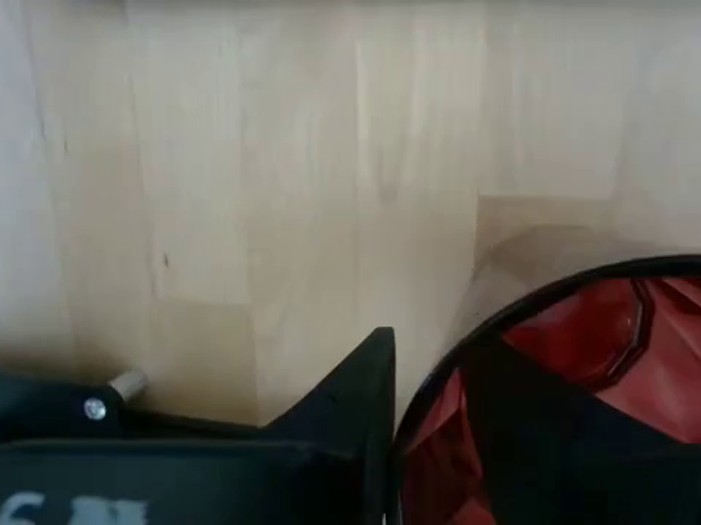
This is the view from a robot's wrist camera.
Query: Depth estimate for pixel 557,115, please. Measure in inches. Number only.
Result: 6.1
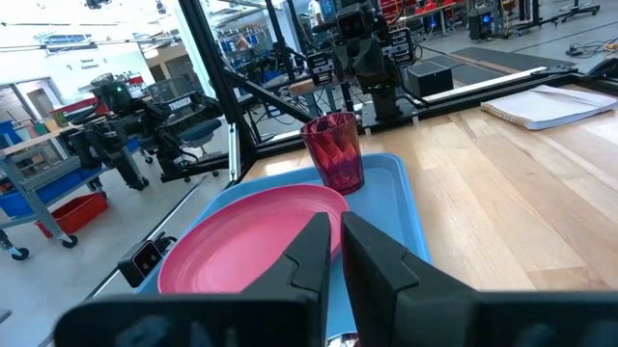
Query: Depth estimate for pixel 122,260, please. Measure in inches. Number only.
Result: 16.7
